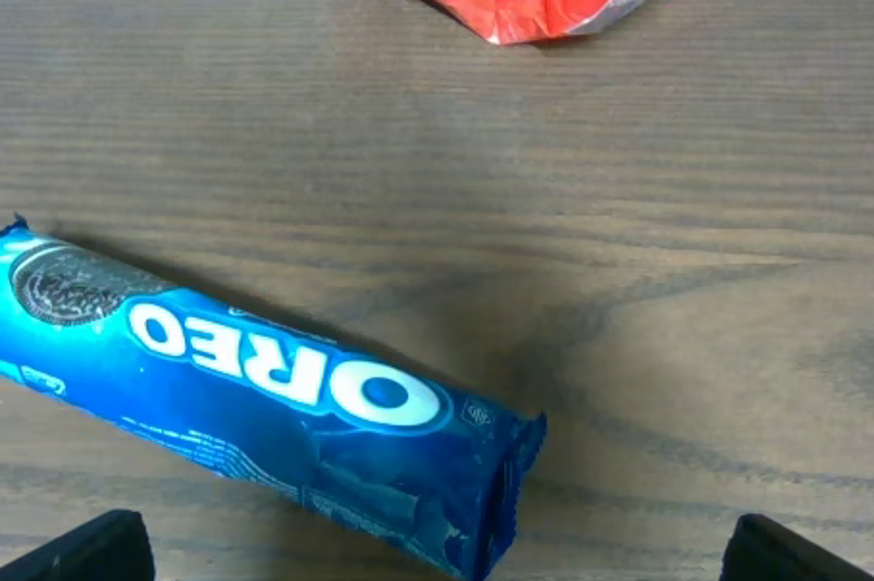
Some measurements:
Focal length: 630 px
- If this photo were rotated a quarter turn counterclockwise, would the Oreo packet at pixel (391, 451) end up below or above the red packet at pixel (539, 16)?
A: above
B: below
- B
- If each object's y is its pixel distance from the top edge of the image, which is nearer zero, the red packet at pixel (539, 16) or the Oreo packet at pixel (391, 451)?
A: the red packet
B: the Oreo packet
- A
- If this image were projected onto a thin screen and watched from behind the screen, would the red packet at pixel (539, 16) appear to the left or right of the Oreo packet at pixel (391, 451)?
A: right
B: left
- B
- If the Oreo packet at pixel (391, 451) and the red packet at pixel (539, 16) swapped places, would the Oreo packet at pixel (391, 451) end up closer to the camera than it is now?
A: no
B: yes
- A
